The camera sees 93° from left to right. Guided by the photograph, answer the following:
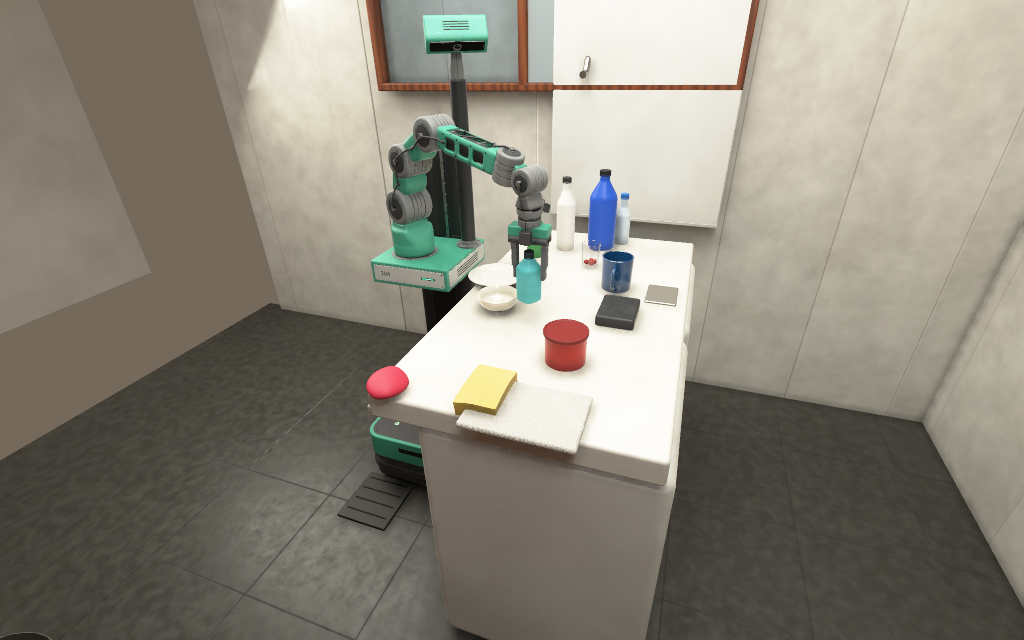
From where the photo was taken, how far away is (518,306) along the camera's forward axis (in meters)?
1.512

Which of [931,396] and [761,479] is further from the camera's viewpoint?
[931,396]

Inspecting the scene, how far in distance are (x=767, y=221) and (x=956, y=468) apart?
1286 mm

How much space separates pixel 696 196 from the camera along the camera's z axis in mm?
2138

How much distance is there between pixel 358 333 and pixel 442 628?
80.39 inches

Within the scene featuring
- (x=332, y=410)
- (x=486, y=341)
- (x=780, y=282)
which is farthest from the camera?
(x=332, y=410)

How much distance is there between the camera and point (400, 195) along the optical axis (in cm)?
156.9

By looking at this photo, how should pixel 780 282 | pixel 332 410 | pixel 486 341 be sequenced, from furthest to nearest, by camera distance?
pixel 332 410 > pixel 780 282 > pixel 486 341

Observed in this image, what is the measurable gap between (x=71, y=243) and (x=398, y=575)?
12.331ft

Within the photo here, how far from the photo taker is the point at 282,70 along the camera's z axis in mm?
2646

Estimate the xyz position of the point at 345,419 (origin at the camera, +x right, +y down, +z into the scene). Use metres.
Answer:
(-0.843, 0.504, 2.463)

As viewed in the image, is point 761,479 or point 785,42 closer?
point 785,42

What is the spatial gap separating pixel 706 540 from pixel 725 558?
8.5 cm

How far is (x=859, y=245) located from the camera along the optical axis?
209.0 cm

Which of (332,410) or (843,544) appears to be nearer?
(843,544)

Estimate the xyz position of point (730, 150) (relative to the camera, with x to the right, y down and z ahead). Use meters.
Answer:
(0.903, -0.701, 2.011)

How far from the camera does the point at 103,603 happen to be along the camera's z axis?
5.442ft

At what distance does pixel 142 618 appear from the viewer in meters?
1.611

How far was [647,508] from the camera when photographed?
1.019m

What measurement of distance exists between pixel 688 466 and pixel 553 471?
1311 mm

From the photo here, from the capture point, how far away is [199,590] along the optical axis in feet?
5.549

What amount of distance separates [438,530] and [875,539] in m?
1.639

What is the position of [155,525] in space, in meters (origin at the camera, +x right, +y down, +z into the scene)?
(-1.414, 0.815, 1.931)
